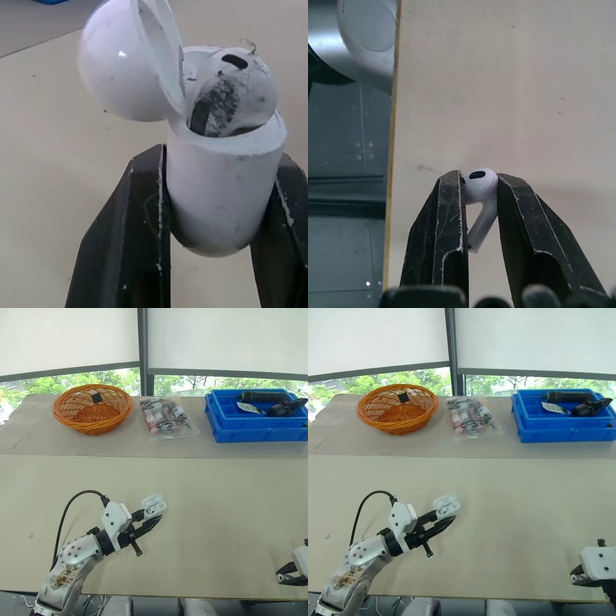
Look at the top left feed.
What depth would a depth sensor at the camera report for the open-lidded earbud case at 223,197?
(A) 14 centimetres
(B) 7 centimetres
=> B
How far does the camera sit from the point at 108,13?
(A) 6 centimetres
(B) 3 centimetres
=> A
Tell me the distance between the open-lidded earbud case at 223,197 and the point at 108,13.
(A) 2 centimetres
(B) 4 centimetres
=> B
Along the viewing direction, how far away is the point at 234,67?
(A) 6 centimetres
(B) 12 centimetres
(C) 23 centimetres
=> A
